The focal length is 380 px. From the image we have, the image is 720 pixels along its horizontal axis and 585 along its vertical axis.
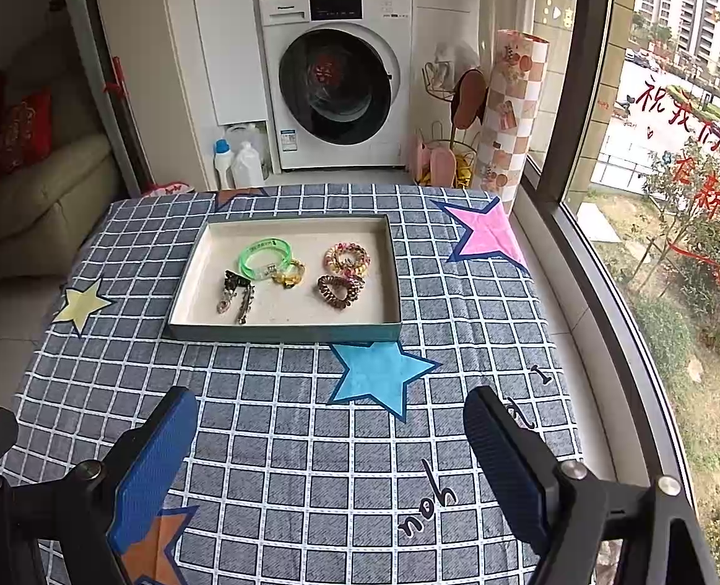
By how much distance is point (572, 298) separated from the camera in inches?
45.25

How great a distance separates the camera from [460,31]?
4.169ft

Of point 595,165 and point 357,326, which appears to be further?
point 595,165

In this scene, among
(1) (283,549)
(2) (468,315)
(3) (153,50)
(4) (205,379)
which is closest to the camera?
(1) (283,549)

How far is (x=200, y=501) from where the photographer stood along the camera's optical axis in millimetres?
323

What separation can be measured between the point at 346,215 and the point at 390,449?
352mm

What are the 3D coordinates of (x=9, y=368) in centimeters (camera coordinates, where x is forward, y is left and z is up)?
(96.7, 132.3, -29.6)

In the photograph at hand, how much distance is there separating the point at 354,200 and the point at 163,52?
0.957 meters

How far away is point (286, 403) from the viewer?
1.327 feet

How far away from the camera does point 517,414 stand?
1.285 feet

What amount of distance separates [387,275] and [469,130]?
1.284 metres

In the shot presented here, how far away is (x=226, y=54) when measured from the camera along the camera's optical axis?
1.263 m

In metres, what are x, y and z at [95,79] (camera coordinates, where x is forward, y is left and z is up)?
(0.984, 0.956, 0.793)

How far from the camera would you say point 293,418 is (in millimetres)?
393

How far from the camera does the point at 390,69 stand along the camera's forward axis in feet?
4.400

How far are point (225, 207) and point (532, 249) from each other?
4.030 feet

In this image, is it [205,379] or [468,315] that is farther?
[468,315]

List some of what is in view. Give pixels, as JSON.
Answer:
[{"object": "window", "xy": [711, 177]}]
